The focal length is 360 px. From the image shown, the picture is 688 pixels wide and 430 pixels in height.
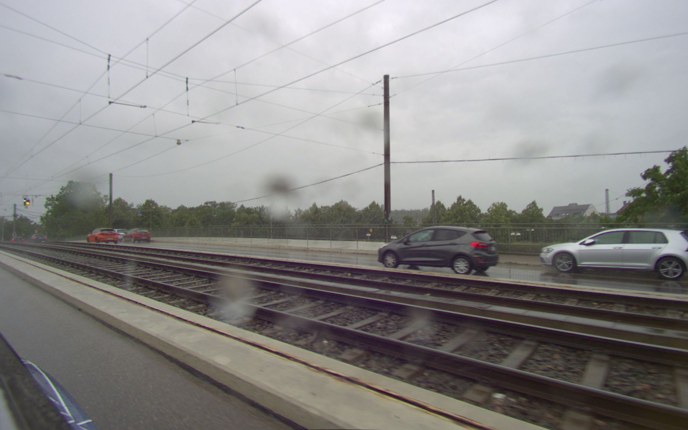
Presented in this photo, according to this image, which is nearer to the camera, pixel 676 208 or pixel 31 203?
pixel 676 208

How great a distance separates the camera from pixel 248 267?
40.0 feet

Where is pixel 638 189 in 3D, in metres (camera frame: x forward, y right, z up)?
(21.14, 17.74, 1.38)

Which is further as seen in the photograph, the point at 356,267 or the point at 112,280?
the point at 356,267

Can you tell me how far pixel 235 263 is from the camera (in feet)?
43.7

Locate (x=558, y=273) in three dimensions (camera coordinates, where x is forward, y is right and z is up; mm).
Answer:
(13493, 8304, -2204)

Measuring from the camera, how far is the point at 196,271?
419 inches

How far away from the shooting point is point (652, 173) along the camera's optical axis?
19.9 meters

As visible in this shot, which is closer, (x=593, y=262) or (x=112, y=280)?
(x=112, y=280)

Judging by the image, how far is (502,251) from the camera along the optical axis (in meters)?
9.85

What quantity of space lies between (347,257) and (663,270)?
528 inches

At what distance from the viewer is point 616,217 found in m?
21.9

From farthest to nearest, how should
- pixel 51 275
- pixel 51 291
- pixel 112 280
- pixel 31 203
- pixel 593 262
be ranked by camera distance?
pixel 31 203 → pixel 593 262 → pixel 51 275 → pixel 112 280 → pixel 51 291

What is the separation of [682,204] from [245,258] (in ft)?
70.1

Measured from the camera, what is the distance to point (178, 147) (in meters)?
27.2

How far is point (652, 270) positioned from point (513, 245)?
4473mm

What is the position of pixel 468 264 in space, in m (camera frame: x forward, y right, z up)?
(10.49, 3.80, -1.44)

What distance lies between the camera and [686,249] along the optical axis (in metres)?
9.98

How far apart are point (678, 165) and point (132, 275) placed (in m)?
24.7

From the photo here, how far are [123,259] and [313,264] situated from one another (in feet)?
27.3

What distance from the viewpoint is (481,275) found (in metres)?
10.1

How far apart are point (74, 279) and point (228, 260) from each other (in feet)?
18.0

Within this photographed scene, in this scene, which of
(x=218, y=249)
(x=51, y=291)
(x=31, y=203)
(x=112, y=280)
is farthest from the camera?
(x=31, y=203)
